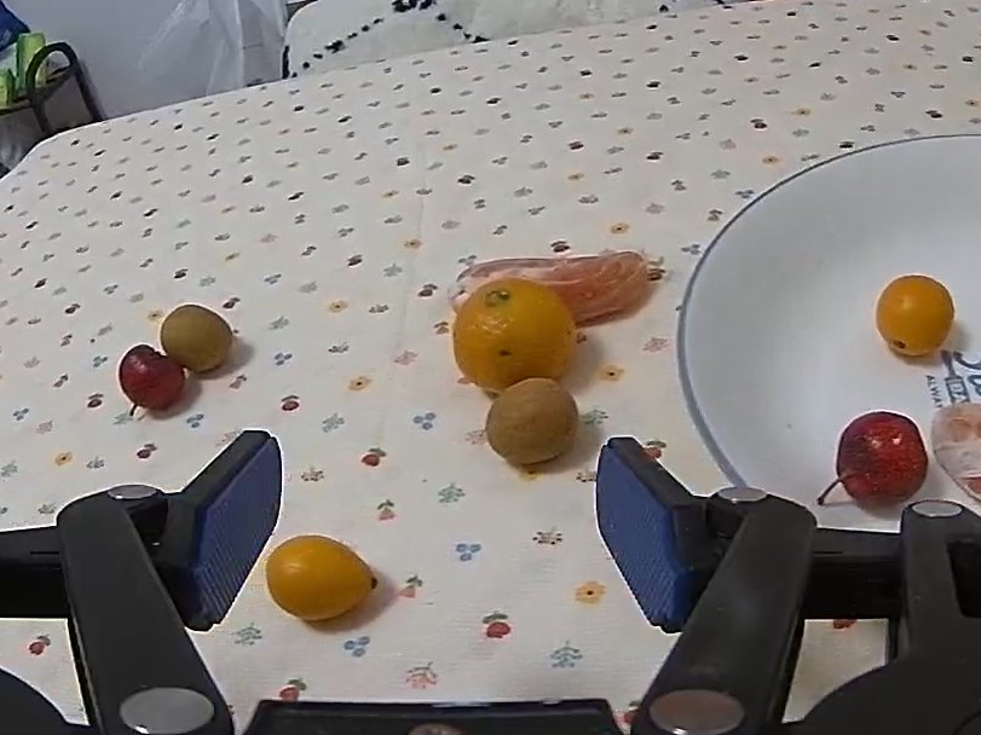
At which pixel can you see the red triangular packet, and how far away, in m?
I don't see any red triangular packet in this image.

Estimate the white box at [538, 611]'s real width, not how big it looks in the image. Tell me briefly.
There isn't a white box in this view.

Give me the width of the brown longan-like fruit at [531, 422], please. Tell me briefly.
Maybe 0.028 m.

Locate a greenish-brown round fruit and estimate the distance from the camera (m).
[195, 339], 0.334 m

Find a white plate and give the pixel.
[771, 259]

